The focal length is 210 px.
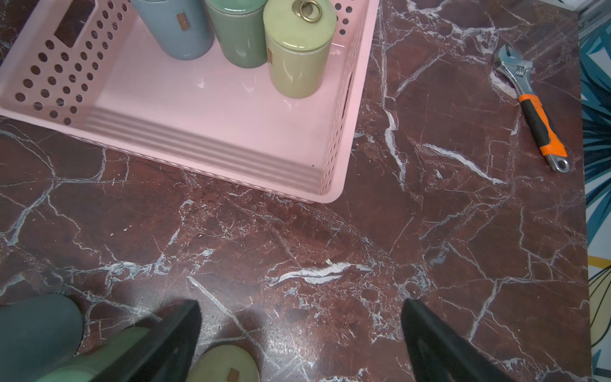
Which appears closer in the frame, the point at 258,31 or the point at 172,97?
the point at 258,31

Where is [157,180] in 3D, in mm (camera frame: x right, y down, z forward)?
(-183, -9, 275)

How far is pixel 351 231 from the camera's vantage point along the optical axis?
282 millimetres

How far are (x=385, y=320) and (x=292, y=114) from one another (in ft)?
0.91

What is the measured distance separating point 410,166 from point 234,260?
266mm

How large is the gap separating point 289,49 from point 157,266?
10.87 inches

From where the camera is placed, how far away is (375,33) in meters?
0.34

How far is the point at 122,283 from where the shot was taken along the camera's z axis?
249 millimetres

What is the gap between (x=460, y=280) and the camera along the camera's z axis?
0.28 metres

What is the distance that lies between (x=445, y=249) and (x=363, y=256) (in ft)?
0.37

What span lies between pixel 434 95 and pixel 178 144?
0.38 m

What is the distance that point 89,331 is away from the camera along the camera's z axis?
0.779ft

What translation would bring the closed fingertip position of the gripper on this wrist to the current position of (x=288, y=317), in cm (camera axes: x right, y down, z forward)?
(-1.5, 9.3, 16.1)

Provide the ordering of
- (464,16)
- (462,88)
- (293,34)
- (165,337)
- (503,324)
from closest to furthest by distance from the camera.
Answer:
(165,337)
(293,34)
(503,324)
(462,88)
(464,16)

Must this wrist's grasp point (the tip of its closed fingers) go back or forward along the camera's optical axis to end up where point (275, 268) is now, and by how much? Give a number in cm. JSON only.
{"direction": "forward", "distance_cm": 17.0}

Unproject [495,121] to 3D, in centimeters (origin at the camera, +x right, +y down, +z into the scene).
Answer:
(30.4, -9.6, 33.2)

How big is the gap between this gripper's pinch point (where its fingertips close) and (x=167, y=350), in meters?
0.05

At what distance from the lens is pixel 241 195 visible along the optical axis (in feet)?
0.92

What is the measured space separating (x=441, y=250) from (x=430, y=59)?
277 mm

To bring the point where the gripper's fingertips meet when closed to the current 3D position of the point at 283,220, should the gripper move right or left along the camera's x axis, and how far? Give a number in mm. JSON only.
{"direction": "left", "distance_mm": 22}

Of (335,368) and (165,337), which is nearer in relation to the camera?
(165,337)

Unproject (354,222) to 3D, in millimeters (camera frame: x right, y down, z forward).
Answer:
(72, 42, 284)

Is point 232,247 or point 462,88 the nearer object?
point 232,247

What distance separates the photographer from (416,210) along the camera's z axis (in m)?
0.29

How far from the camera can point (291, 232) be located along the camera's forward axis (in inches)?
10.85

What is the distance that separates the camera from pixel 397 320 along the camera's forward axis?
26.5 centimetres

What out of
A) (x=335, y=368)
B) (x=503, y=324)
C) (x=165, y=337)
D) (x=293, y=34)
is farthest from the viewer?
(x=503, y=324)
